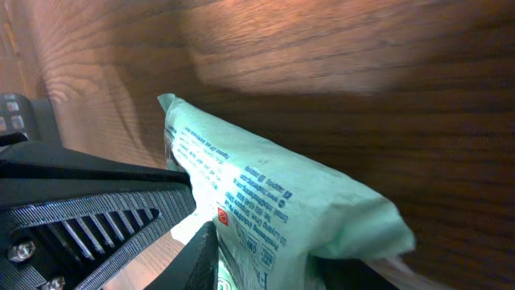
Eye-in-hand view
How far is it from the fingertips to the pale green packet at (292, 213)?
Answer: 0.03 m
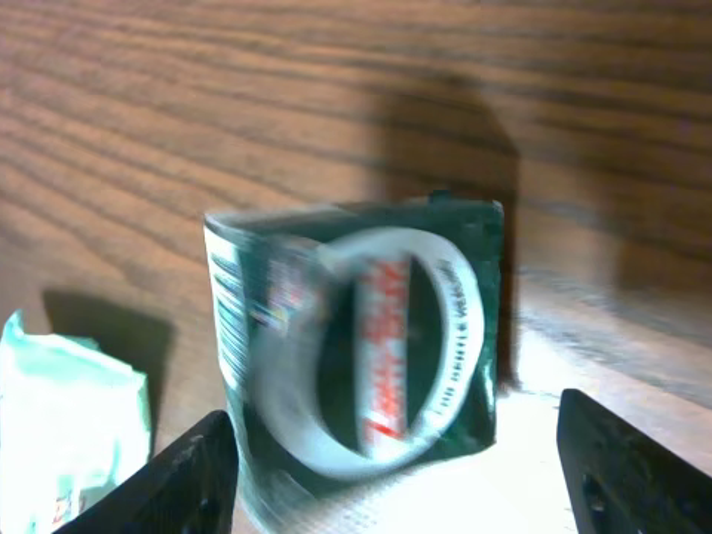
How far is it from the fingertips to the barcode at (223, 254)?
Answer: 0.05 m
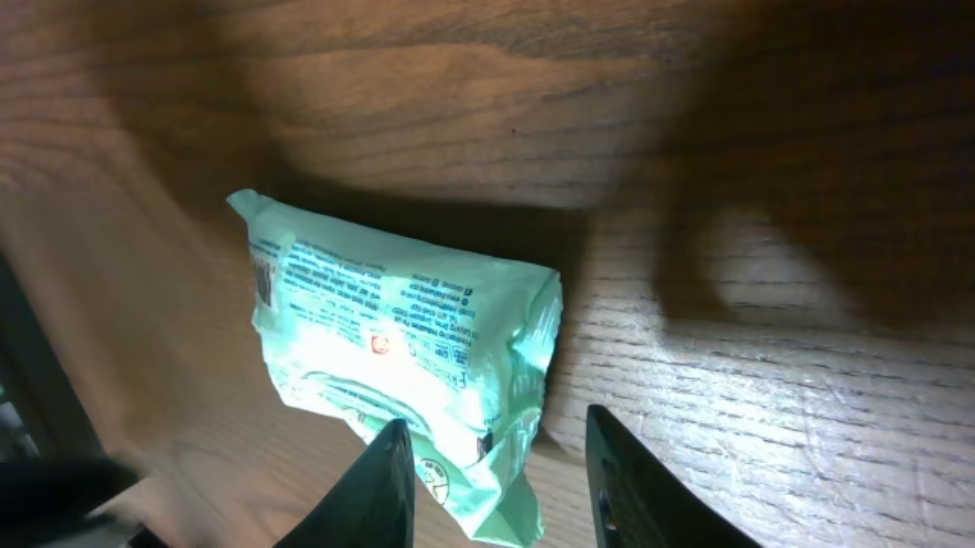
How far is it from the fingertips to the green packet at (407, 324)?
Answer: 0.04 m
